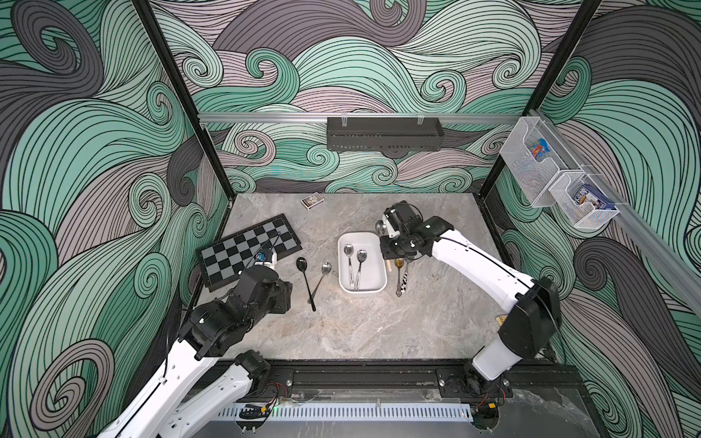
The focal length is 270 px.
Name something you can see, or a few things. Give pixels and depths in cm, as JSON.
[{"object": "steel spoon plain handle", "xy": [326, 267], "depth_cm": 97.3}, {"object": "small card box", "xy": [311, 201], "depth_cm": 119.1}]
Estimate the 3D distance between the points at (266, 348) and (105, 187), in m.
0.603
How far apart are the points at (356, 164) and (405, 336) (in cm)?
70.2
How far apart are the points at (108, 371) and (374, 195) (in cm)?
104.8
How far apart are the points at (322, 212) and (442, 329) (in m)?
0.650
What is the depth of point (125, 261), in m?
0.681
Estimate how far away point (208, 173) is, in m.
1.098
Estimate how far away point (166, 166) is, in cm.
83.9
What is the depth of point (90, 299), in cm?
58.6
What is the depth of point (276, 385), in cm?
73.3
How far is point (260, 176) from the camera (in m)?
1.199
